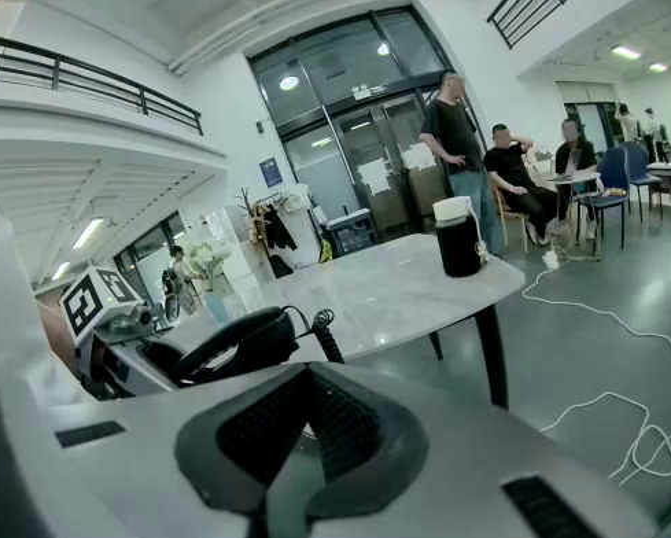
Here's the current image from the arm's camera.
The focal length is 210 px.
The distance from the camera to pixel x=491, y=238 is 1.70 m.
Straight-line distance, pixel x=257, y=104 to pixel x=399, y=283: 3.65 m.
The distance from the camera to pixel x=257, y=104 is 2.59 m.
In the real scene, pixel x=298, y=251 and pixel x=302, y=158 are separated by 1.54 m, point to point.
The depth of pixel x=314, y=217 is 3.12 m.
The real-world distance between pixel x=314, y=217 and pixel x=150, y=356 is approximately 3.08 m.
